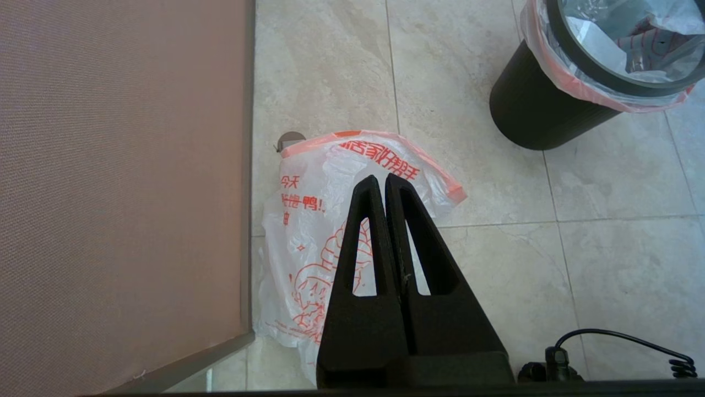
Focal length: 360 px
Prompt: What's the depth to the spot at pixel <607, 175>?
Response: Maybe 75.0 centimetres.

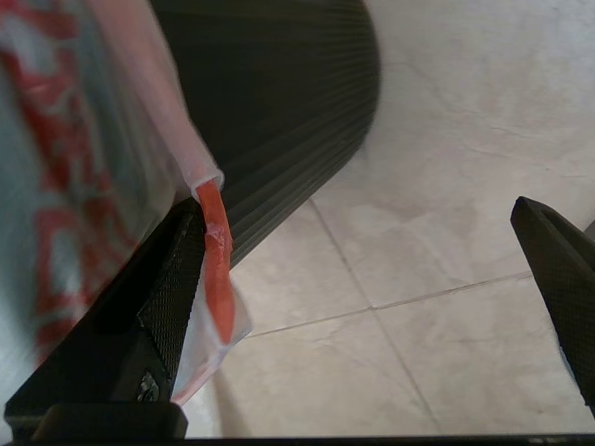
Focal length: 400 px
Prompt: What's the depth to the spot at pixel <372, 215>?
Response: Maybe 35.1 centimetres.

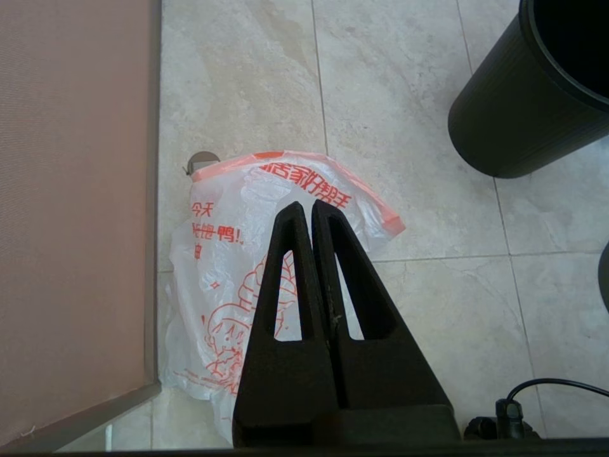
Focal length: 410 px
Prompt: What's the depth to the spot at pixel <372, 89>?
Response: Maybe 80.9 centimetres.

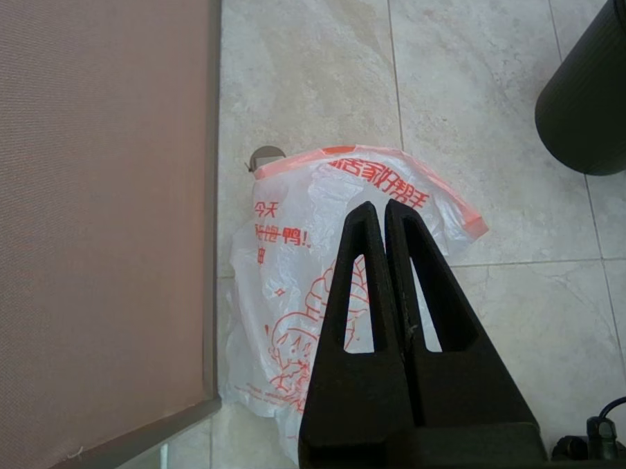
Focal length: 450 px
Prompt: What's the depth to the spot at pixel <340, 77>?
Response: Maybe 77.3 centimetres.

